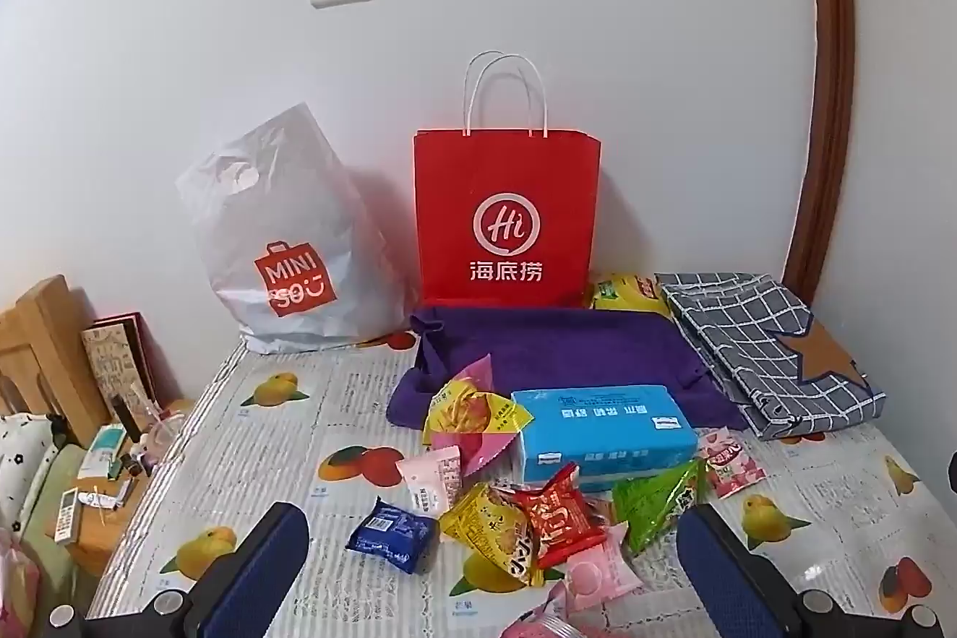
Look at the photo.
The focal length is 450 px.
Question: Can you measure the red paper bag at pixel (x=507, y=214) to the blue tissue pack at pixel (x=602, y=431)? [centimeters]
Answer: 31.2 centimeters

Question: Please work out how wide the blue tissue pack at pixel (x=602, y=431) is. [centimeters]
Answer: 9.3 centimeters

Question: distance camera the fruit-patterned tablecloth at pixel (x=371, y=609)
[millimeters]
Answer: 275 millimeters

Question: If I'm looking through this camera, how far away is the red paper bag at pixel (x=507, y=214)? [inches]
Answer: 20.8 inches

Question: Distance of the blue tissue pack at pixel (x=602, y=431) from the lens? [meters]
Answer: 0.357 meters

